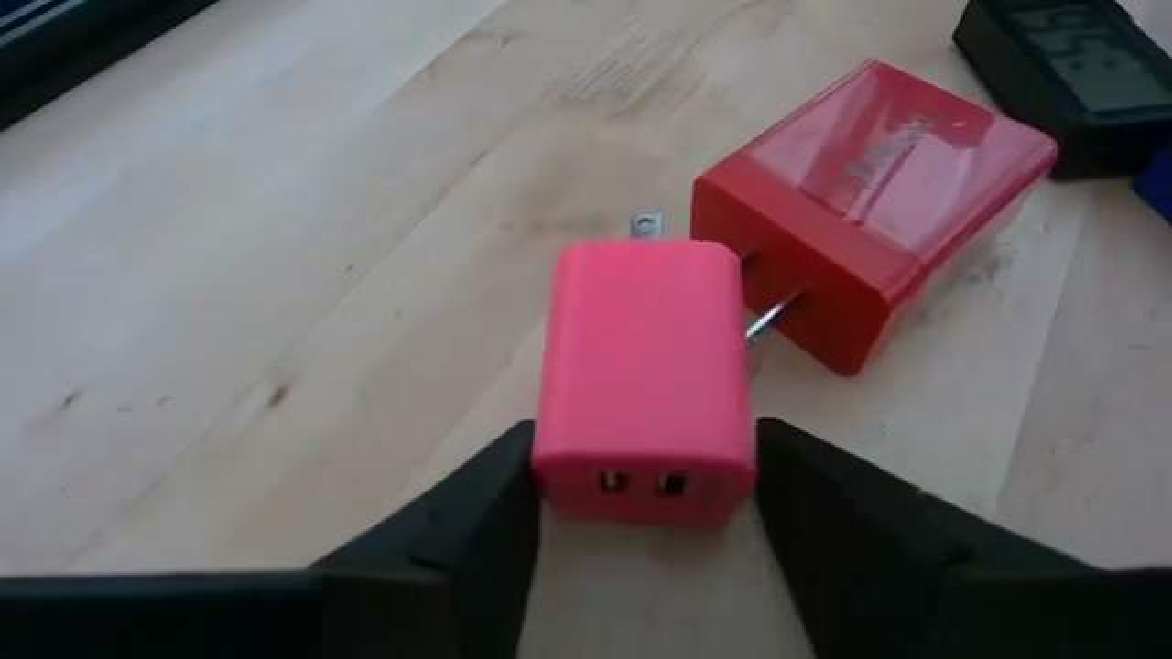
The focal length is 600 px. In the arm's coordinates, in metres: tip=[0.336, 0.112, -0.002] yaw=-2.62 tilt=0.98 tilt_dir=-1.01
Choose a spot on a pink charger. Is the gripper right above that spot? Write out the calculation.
Pink charger: at (645, 383)
Going straight down, the gripper lands at: (646, 439)
Gap right in the image ≈ -0.001 m
Gap up in the image ≈ -0.003 m
Image right, in the arm's axes = (cos(yaw), sin(yaw)) = (cos(-2.62), sin(-2.62)) = (-0.867, -0.498)
Image up, in the arm's axes = (-sin(yaw), cos(yaw)) = (0.498, -0.867)
Move = gap right × image right + gap up × image up = -0.001 × (-0.867, -0.498) + (-0.003) × (0.498, -0.867) = (-0.001, 0.003) m
New position = tip + move = (0.336, 0.112) + (-0.001, 0.003) = (0.335, 0.115) m
Length of the move = √((-0.001)² + 0.003²) = 0.003 m
Lined up (within 0.02 m)? 0.003 < 0.02, so yes
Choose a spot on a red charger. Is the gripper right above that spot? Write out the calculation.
Red charger: at (870, 202)
Going straight down, the gripper lands at: (646, 439)
Gap right in the image ≈ 0.044 m
Gap up in the image ≈ 0.036 m
Image right, in the arm's axes = (cos(yaw), sin(yaw)) = (cos(-2.62), sin(-2.62)) = (-0.867, -0.498)
Image up, in the arm's axes = (-sin(yaw), cos(yaw)) = (0.498, -0.867)
Move = gap right × image right + gap up × image up = 0.044 × (-0.867, -0.498) + 0.036 × (0.498, -0.867) = (-0.020, -0.053) m
New position = tip + move = (0.336, 0.112) + (-0.020, -0.053) = (0.316, 0.059) m
Length of the move = √((-0.020)² + (-0.053)²) = 0.057 m
Lined up (within 0.02 m)? 0.057 ≥ 0.02, so no
